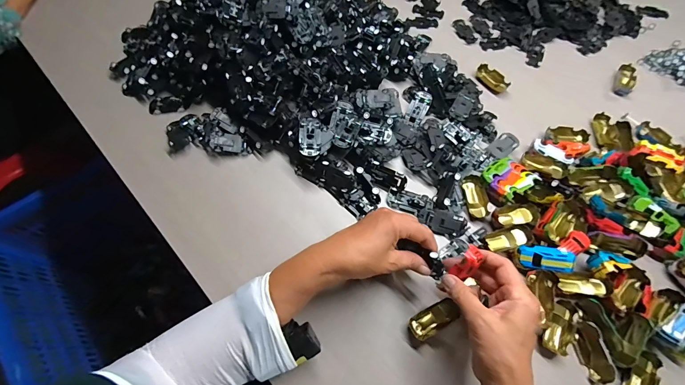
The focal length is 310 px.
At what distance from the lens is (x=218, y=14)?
471 mm

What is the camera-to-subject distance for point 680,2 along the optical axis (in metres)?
0.68

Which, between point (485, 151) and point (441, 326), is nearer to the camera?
point (441, 326)

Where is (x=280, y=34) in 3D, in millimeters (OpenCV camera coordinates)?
(-101, -256, 508)

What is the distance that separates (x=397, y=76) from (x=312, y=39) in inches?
6.40

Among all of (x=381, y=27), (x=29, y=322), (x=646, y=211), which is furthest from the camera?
(x=29, y=322)

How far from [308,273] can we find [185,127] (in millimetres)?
344

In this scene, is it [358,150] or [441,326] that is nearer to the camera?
[441,326]

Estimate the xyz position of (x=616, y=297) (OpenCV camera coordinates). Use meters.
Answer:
(0.360, 0.138, 0.411)

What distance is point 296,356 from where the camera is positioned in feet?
1.09

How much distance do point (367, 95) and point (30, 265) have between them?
4.035 feet

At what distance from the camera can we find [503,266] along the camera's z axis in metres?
0.33

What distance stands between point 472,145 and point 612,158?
0.22m

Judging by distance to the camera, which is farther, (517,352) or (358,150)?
(358,150)

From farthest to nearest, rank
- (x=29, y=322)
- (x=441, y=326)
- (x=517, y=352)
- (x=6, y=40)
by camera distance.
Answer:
1. (x=29, y=322)
2. (x=6, y=40)
3. (x=441, y=326)
4. (x=517, y=352)

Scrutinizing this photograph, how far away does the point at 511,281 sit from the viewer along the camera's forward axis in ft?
1.03

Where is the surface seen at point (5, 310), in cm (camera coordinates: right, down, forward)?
(-112.7, 39.4, 104.4)

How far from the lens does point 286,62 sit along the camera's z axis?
0.48 m

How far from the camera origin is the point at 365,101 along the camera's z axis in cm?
51.5

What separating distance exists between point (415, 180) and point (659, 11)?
708 millimetres

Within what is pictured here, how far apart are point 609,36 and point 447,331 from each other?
27.22 inches

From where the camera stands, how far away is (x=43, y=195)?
2.964 feet

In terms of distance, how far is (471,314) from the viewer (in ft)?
0.98
